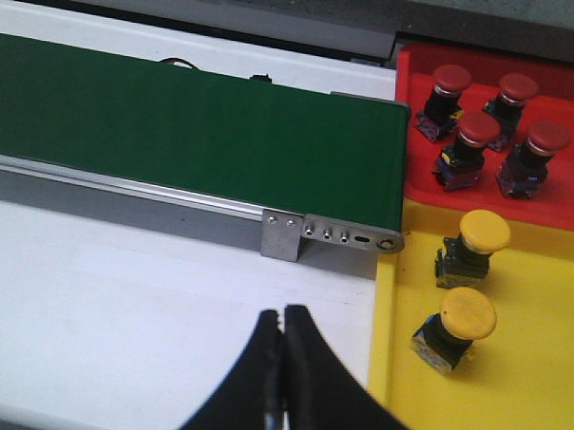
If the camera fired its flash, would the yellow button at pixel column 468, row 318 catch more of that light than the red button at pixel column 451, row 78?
Yes.
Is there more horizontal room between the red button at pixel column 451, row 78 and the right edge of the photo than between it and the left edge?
No.
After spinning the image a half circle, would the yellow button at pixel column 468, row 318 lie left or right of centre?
Left.
